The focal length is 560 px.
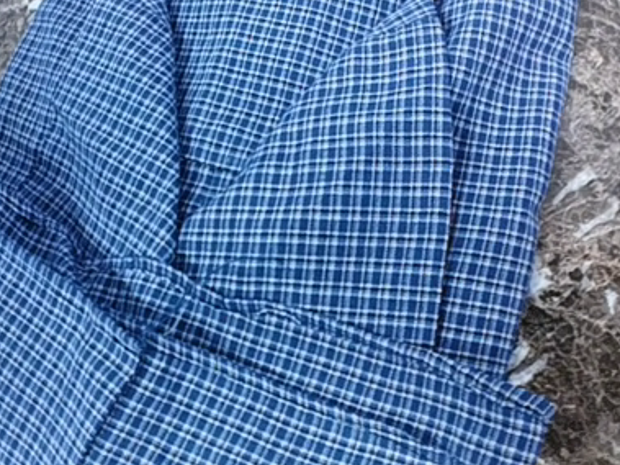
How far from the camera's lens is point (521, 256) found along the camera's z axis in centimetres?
19.3

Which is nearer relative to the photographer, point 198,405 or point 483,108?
point 198,405

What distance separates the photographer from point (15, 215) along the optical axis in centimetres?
22.9

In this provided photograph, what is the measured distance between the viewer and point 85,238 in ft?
0.793

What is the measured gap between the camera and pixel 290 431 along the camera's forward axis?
0.609 ft

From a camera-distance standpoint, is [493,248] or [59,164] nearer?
[493,248]

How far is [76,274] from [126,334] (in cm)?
4.6

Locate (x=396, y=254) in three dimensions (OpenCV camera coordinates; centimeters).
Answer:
(3.2, 0.8, 20.4)

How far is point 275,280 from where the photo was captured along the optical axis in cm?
20.9

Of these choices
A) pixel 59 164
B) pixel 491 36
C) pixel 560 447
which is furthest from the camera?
pixel 59 164

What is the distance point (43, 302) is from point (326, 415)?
121 mm

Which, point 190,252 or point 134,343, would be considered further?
point 190,252

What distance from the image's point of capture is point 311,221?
8.13 inches

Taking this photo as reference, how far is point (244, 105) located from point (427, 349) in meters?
0.131

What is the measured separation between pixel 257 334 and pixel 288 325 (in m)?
0.012

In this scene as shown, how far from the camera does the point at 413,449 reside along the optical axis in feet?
0.571

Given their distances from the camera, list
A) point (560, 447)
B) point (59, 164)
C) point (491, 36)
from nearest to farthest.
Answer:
point (560, 447)
point (491, 36)
point (59, 164)

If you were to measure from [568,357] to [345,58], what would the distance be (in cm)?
14.6

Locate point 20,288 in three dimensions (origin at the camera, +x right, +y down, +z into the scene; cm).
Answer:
(-12.0, 2.4, 21.0)

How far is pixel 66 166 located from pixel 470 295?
0.196 m

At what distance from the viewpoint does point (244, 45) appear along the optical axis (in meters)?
0.245

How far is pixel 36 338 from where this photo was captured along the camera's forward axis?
206 mm

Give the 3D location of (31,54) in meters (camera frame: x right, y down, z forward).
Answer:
(-0.152, -0.100, 0.272)
